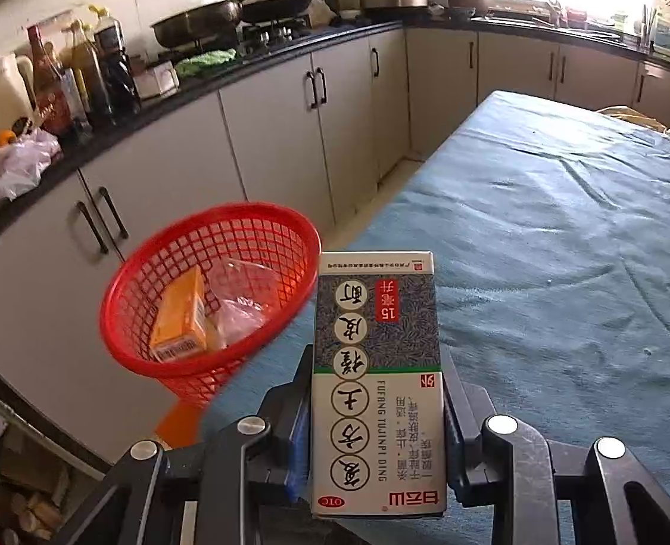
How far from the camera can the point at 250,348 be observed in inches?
9.02

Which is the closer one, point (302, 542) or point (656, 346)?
point (656, 346)

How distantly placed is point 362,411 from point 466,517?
0.111 metres

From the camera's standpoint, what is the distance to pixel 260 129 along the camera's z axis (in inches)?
37.46

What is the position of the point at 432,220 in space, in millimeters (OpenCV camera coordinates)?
(85, -46, 310)

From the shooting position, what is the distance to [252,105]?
0.893 meters

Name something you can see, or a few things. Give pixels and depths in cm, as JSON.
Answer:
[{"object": "red basket", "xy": [213, 305], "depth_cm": 34.8}, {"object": "upright medicine box", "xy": [378, 383], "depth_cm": 9.1}, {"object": "orange carton", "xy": [180, 320], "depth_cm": 29.7}]

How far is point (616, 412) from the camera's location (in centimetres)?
15.7

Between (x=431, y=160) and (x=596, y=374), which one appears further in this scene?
(x=431, y=160)

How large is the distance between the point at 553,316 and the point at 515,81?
155.6 cm

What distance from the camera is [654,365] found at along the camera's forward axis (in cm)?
17.0

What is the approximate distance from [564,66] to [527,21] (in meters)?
0.400

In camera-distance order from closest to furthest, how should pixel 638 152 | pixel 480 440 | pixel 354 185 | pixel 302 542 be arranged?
pixel 480 440, pixel 302 542, pixel 638 152, pixel 354 185

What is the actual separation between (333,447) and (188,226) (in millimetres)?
335

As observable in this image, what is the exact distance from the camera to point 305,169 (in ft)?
3.897

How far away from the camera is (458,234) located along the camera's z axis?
0.294 meters

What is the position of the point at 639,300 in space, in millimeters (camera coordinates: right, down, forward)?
(234, 24, 211)

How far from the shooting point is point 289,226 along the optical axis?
1.124 feet
